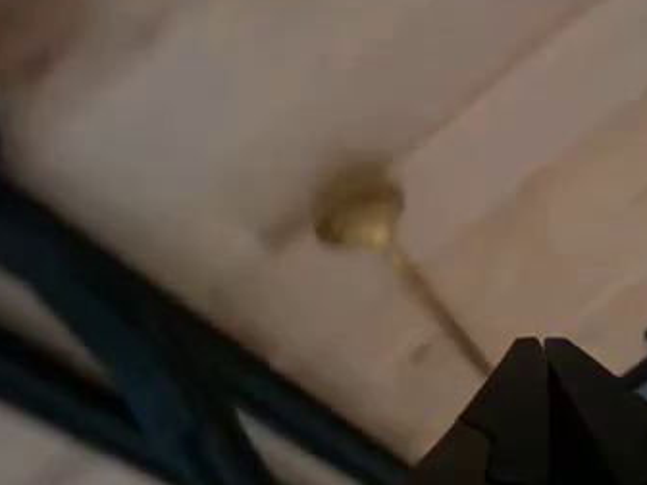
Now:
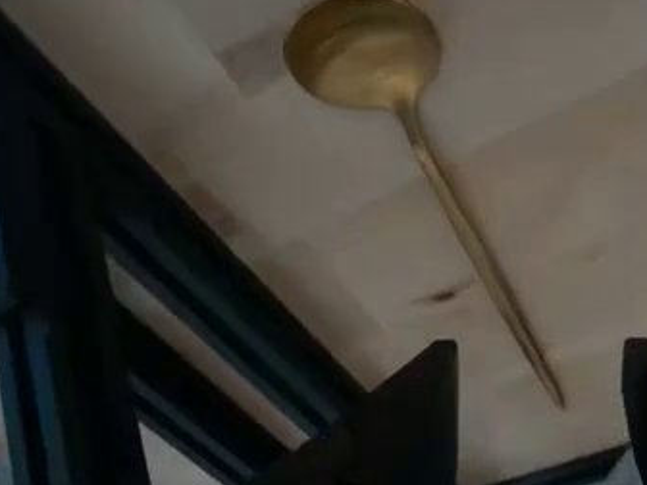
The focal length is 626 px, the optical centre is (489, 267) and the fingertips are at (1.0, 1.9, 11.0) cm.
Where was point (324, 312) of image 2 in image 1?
[336, 387]
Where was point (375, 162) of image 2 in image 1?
[367, 279]
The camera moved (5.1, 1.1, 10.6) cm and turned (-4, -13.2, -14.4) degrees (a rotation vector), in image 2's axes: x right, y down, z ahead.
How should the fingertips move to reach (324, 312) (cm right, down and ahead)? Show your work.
Same point in image 1: (336, 387)
Lens distortion: small
With the camera's turn undone = (336, 387) rotated by (4, 13.2, 14.4) degrees = (464, 317)
Disparity in x = 464 - 324 = 140 px
Pixels from centre = 464 - 489 = -25 px
Depth = (focal length * move right - pixels from centre * move ahead) / disparity = (626 * 5.1 - (-25) * 10.6) / 140 = (3192.6 - (-265)) / 140 = 3457.6 / 140 = 24.7 cm
Right of the camera = (x - centre x) * depth / focal length = (324 - 489) * 24.7 / 626 = -6.5 cm
Down from the camera = (y - centre y) * depth / focal length = (312 - 267) * 24.7 / 626 = 1.8 cm
Offset = (right, down, depth) - fingertips = (-6.5, 1.8, 24.7) - (1.0, 1.9, 11.0) = (-7.5, -0.1, 13.7) cm
Between the fingers? no
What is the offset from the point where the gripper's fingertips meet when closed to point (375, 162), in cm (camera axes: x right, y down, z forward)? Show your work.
Same point in image 1: (367, 279)
Lens distortion: small
With the camera's turn undone = (367, 279) rotated by (4, 13.2, 14.4) degrees = (517, 223)
Disparity in x = 517 - 375 = 142 px
Pixels from centre = 517 - 489 = 28 px
Depth = (focal length * move right - pixels from centre * move ahead) / disparity = (626 * 5.1 - 28 * 10.6) / 142 = (3192.6 - 296.8) / 142 = 2895.8 / 142 = 20.4 cm
Right of the camera = (x - centre x) * depth / focal length = (375 - 489) * 20.4 / 626 = -3.7 cm
Down from the camera = (y - centre y) * depth / focal length = (162 - 267) * 20.4 / 626 = -3.4 cm
Offset = (right, down, depth) - fingertips = (-3.7, -3.4, 20.4) - (1.0, 1.9, 11.0) = (-4.7, -5.3, 9.4) cm
Between the fingers? no
